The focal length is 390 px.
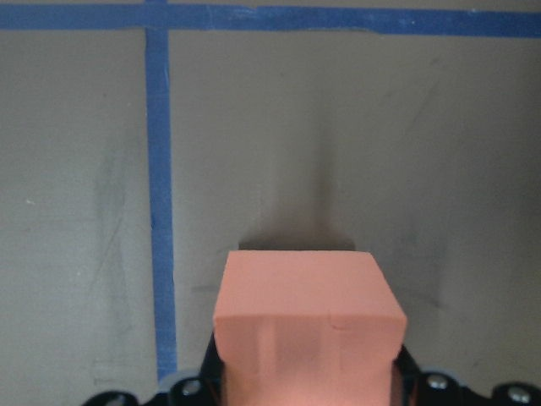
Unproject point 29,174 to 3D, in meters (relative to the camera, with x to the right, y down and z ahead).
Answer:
(-0.109, -0.013, 0.175)

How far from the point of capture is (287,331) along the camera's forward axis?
0.123m

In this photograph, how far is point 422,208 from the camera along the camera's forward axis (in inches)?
6.93

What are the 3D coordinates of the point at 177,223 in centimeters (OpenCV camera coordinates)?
(-4.3, 0.9, 17.9)

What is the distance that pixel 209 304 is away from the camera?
18.7cm

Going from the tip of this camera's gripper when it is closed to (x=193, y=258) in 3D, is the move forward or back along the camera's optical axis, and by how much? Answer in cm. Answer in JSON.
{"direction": "forward", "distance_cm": 2.2}

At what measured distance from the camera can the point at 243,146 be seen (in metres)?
0.171

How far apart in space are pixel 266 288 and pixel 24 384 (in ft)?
0.495

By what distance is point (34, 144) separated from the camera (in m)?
0.173

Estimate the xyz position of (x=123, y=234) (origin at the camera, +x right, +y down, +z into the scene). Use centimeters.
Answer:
(-6.8, 1.4, 18.1)

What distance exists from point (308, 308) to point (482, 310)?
0.357ft

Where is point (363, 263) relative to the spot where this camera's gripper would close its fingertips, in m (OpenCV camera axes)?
(0.026, -0.033, 0.004)

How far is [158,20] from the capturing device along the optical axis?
16.1 centimetres

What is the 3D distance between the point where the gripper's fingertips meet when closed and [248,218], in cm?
5.9

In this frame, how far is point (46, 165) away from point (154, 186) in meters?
0.049

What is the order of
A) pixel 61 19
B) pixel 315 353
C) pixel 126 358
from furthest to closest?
pixel 126 358
pixel 61 19
pixel 315 353

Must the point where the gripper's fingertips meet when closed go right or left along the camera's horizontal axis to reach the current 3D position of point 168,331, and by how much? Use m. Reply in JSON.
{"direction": "left", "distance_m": 0.062}

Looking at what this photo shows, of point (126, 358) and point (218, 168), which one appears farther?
point (126, 358)

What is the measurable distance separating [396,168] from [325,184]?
0.104ft

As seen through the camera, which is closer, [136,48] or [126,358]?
[136,48]

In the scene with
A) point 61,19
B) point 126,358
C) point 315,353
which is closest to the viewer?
point 315,353

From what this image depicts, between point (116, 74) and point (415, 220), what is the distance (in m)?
0.145

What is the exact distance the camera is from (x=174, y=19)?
0.161 m

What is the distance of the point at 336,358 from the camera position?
125mm

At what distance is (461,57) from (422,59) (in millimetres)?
16

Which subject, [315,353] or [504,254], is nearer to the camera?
[315,353]

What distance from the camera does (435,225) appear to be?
0.582 feet
